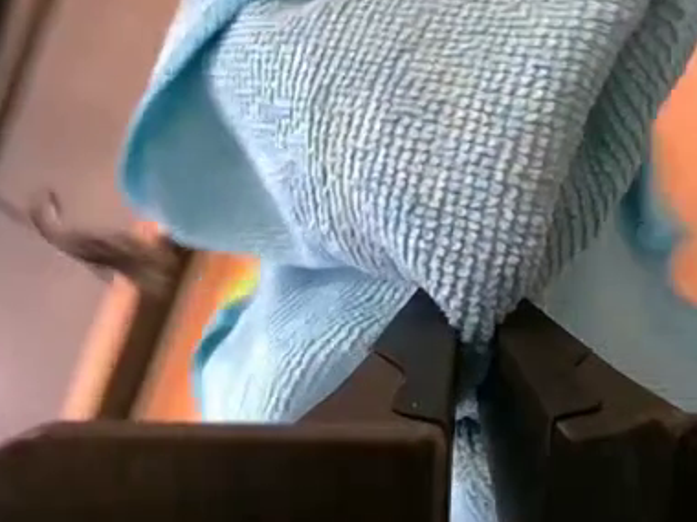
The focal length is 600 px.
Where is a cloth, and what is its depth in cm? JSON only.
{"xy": [430, 46], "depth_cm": 9.7}
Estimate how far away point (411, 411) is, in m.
0.06
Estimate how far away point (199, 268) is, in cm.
33.2
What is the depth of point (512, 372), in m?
0.07
